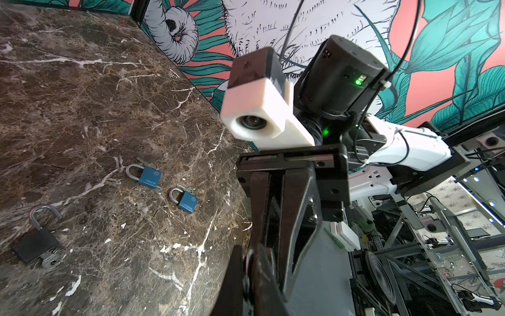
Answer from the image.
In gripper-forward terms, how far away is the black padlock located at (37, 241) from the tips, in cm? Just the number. 9.5
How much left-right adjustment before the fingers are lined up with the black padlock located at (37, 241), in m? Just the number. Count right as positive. -0.265
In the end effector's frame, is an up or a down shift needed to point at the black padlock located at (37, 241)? down
